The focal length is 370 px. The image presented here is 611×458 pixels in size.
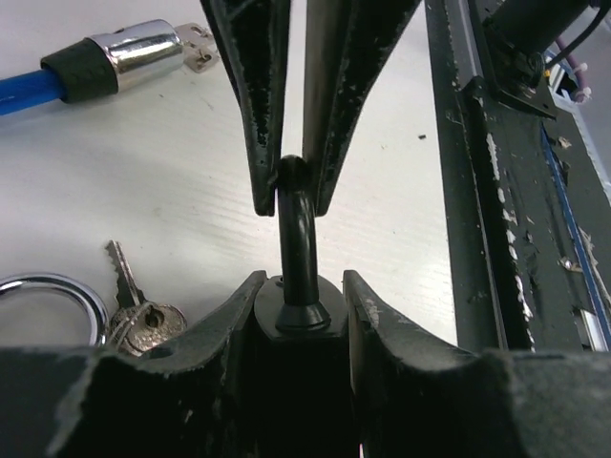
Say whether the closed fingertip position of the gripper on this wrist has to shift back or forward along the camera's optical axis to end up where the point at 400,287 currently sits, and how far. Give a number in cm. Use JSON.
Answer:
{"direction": "forward", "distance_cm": 3.6}

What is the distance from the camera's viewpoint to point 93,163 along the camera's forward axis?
15.8 centimetres

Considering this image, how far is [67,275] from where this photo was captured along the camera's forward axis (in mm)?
133

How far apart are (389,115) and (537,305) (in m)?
0.150

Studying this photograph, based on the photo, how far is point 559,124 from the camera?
1.093 ft

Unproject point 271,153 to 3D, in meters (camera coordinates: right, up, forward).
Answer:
(-0.009, 0.017, 0.085)

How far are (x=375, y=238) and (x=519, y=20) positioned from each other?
28.5cm

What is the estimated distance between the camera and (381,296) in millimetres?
179

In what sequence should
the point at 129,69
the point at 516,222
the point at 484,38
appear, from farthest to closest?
the point at 484,38 → the point at 516,222 → the point at 129,69

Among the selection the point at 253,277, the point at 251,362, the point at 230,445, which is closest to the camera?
the point at 230,445

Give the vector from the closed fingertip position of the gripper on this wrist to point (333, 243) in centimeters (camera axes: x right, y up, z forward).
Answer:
(1.3, 1.2, 3.4)

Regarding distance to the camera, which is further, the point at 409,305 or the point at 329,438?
the point at 409,305

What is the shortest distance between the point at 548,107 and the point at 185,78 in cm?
31.0

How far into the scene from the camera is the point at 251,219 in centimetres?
17.3

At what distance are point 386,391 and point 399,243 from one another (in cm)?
13.7

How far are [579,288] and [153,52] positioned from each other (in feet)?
0.919

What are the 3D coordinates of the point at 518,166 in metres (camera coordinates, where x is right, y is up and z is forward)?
(0.156, 0.047, 0.279)

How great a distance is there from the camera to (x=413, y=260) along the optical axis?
0.647 ft

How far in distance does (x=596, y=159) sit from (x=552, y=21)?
0.127 m

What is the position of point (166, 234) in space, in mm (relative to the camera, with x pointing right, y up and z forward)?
(-60, -2, 154)

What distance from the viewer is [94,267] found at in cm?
13.8

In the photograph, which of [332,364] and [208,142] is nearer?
[332,364]

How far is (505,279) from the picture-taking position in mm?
223

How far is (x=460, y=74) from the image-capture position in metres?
0.351

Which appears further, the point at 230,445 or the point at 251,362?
the point at 251,362

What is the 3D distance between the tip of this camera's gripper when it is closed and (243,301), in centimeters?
4.5

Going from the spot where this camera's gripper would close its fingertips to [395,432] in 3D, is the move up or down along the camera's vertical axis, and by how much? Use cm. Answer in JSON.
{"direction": "down", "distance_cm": 1.7}
